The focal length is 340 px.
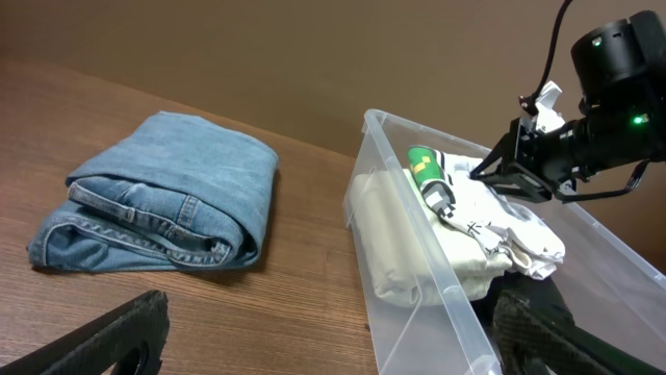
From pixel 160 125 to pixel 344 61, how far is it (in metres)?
0.291

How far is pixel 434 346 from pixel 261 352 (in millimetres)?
132

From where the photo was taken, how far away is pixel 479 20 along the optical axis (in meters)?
0.513

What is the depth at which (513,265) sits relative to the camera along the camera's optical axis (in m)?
0.342

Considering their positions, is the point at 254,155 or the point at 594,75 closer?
the point at 594,75

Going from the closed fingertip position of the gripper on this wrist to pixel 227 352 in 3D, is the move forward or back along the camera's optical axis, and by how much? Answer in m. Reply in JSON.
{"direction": "forward", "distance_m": 0.154}

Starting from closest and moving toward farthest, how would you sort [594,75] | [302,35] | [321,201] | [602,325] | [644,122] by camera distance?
[644,122] → [594,75] → [602,325] → [321,201] → [302,35]

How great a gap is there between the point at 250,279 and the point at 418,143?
0.933ft

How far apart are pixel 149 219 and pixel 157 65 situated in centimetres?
36.2

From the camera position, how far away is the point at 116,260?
271 mm

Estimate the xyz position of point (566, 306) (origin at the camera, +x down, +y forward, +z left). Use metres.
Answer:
(0.126, 0.355, -0.246)

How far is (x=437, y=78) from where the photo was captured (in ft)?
1.837

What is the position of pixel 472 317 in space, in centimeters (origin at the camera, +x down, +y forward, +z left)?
(6.9, 18.0, -7.4)

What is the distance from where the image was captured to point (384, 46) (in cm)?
53.1

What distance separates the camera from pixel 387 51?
0.535 m

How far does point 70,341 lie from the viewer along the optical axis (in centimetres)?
6.5

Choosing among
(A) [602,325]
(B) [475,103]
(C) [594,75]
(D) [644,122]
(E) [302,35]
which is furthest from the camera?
(B) [475,103]

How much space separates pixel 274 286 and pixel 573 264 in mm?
348

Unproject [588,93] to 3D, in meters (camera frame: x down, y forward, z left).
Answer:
(-0.090, 0.315, -0.239)

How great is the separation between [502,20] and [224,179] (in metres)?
0.477

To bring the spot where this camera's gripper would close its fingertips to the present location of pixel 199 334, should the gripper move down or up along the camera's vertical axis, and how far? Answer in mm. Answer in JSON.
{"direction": "down", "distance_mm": 77}

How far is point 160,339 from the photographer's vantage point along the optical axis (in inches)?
3.63

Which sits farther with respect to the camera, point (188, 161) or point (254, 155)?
point (254, 155)

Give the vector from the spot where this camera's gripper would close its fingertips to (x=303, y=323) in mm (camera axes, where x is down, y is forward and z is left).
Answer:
(84, 198, 27)

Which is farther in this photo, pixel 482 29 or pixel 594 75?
pixel 482 29

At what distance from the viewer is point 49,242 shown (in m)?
0.246

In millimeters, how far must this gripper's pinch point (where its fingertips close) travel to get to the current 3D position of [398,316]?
181
